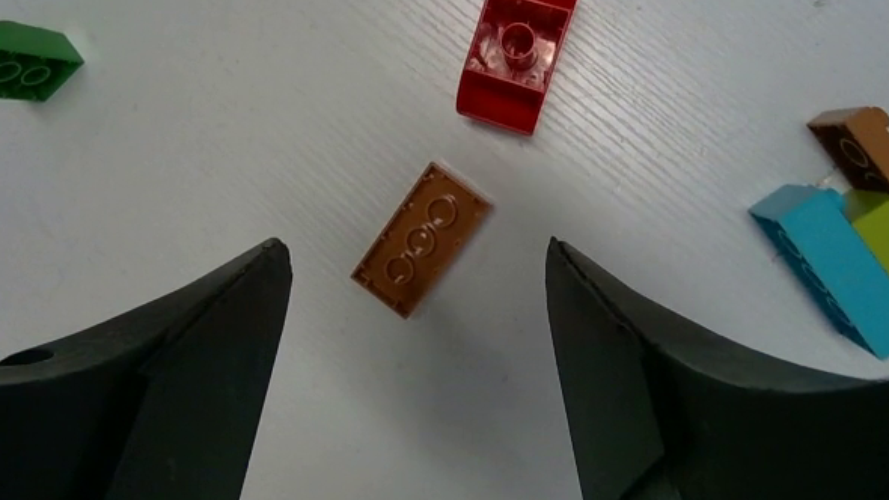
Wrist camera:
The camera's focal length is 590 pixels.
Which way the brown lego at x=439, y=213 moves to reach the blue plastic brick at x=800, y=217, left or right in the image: right.
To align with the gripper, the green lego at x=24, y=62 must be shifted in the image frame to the right.
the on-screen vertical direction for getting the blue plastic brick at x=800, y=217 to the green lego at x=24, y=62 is up
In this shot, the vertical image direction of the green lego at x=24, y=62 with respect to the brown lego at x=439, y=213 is up.
